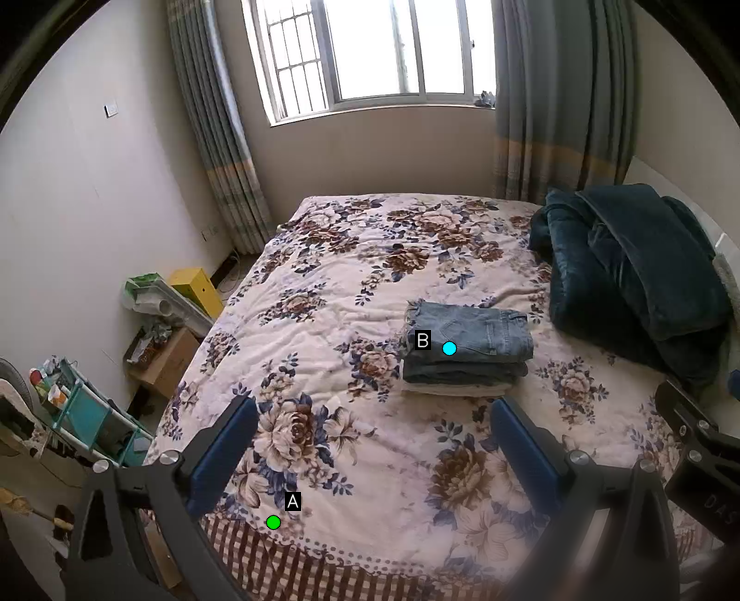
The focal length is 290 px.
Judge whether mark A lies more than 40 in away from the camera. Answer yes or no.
No.
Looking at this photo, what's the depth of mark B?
That's 24.9 in.
